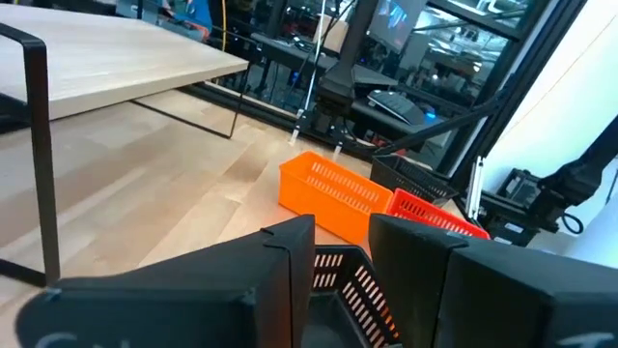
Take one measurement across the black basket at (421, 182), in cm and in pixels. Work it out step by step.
Real size ~ 16.0 cm
Edges: (373, 162), (448, 199)
Size in the image = sqrt((448 - 373)**2 + (199 - 162)**2) = 84 px
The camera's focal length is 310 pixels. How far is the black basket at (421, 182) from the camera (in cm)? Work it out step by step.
Distance from the camera = focal length * real size / size in the image = 310 * 16.0 / 84 = 59.0 cm
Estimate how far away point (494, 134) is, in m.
0.699
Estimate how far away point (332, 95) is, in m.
0.699
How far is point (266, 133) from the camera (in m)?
0.709
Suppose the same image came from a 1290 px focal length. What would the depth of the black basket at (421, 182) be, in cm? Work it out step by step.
Distance from the camera = focal length * real size / size in the image = 1290 * 16.0 / 84 = 245.7 cm
